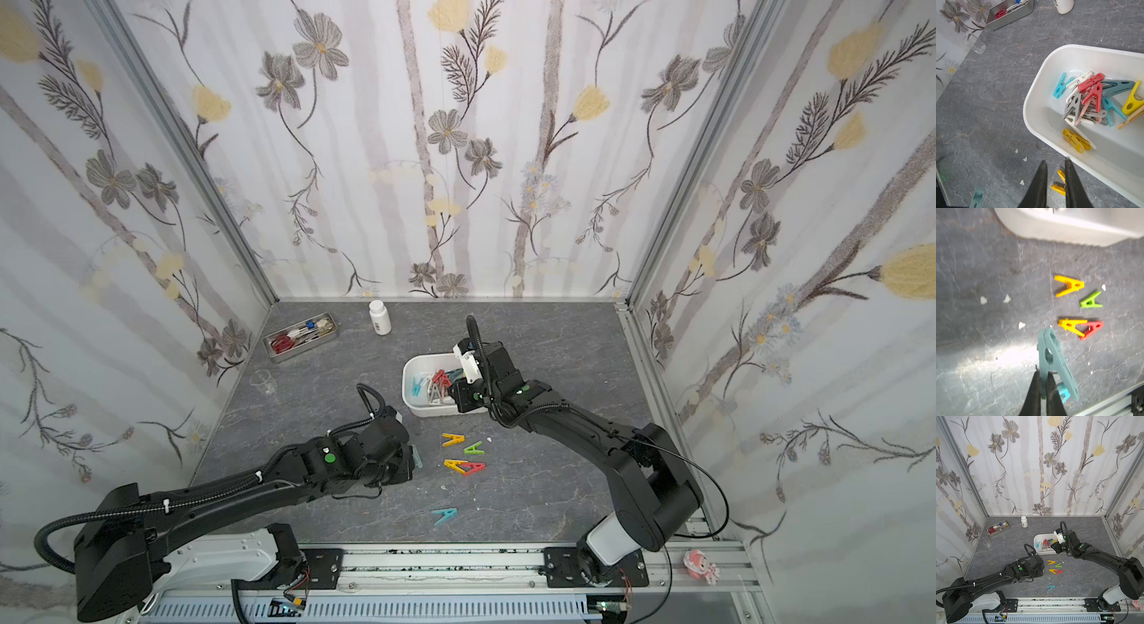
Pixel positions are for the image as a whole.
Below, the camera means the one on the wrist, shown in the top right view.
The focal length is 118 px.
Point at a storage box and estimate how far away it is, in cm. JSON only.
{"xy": [1028, 108], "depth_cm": 21.4}
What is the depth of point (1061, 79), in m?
0.264
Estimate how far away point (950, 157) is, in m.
0.356
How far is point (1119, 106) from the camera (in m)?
0.210
